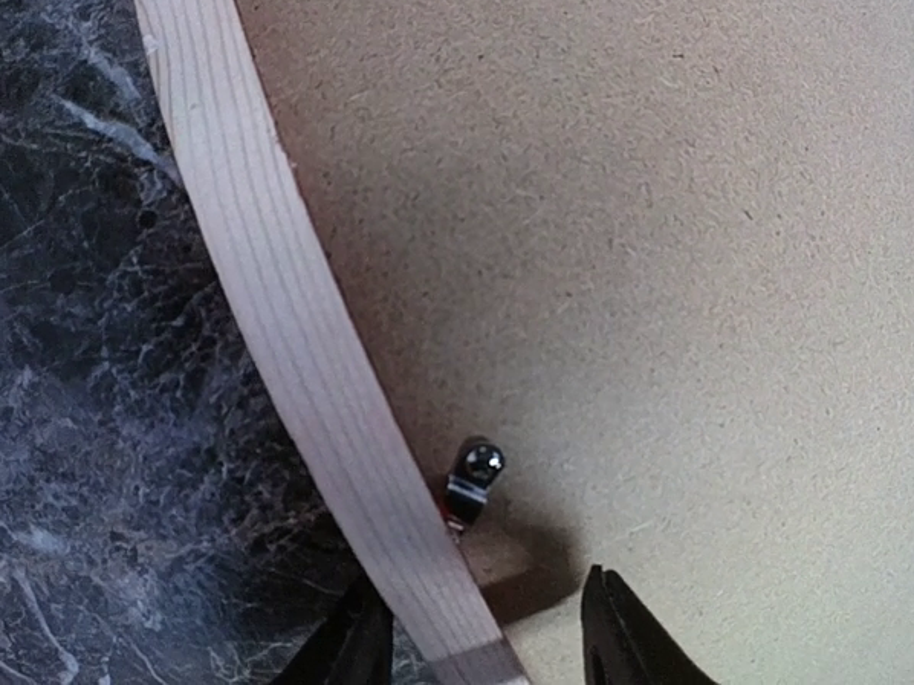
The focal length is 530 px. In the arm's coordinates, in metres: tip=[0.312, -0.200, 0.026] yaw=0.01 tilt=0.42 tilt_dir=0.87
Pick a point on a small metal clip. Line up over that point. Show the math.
Small metal clip: pixel (480, 462)
Spot straight below the gripper: (488, 597)
Gap right in the image ≈ 0.002 m
Gap up in the image ≈ 0.026 m
Image right, in the arm's axes = (cos(yaw), sin(yaw)) = (cos(0.01), sin(0.01)) = (1.000, 0.010)
Image up, in the arm's axes = (-sin(yaw), cos(yaw)) = (-0.010, 1.000)
Move = gap right * image right + gap up * image up = 0.002 * (1.000, 0.010) + 0.026 * (-0.010, 1.000) = (0.002, 0.026) m
Target = tip + move = (0.312, -0.200) + (0.002, 0.026) = (0.314, -0.174) m
Distance to move = sqrt(0.002^2 + 0.026^2) = 0.026 m
Lined up before moving (within 0.02 m)? 0.026 >= 0.02, so no
